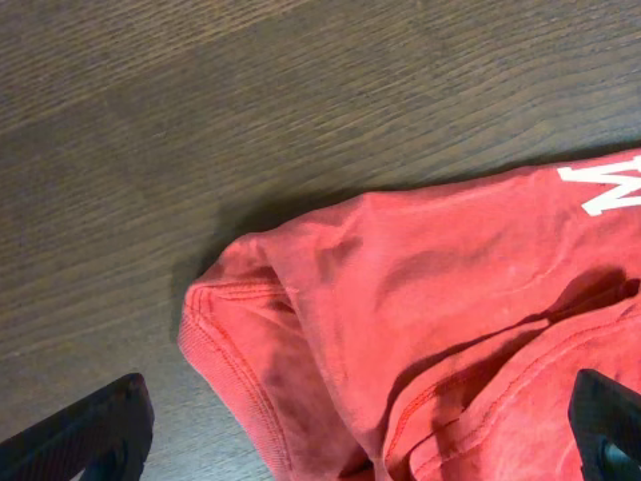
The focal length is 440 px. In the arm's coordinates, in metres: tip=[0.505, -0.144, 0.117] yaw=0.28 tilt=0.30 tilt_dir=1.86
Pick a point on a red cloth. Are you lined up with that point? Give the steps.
Red cloth: pixel (397, 322)
Where the gripper would land: (362, 282)
Gap right in the picture ~ 0.017 m
Gap up in the picture ~ -0.020 m
Picture right, in the arm's axes = (cos(yaw), sin(yaw)) = (cos(0.28), sin(0.28)) = (0.961, 0.276)
Picture up, in the arm's axes = (-sin(yaw), cos(yaw)) = (-0.276, 0.961)
Move = gap right * picture right + gap up * picture up = 0.017 * (0.961, 0.276) + (-0.020) * (-0.276, 0.961) = (0.022, -0.015) m
Target = tip + move = (0.505, -0.144) + (0.022, -0.015) = (0.527, -0.159) m
Length of the move = sqrt(0.022**2 + (-0.015)**2) = 0.027 m
Lined up (within 0.02 m)? 0.027 >= 0.02, so no
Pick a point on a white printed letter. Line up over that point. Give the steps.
White printed letter: pixel (598, 174)
Where the gripper would land: (362, 282)
Gap right in the picture ~ 0.108 m
Gap up in the picture ~ 0.050 m
Picture right, in the arm's axes = (cos(yaw), sin(yaw)) = (cos(0.28), sin(0.28)) = (0.961, 0.276)
Picture up, in the arm's axes = (-sin(yaw), cos(yaw)) = (-0.276, 0.961)
Move = gap right * picture right + gap up * picture up = 0.108 * (0.961, 0.276) + 0.050 * (-0.276, 0.961) = (0.090, 0.078) m
Target = tip + move = (0.505, -0.144) + (0.090, 0.078) = (0.595, -0.066) m
Length of the move = sqrt(0.090**2 + 0.078**2) = 0.119 m
Lined up to begin with (within 0.02 m)? 0.119 >= 0.02, so no
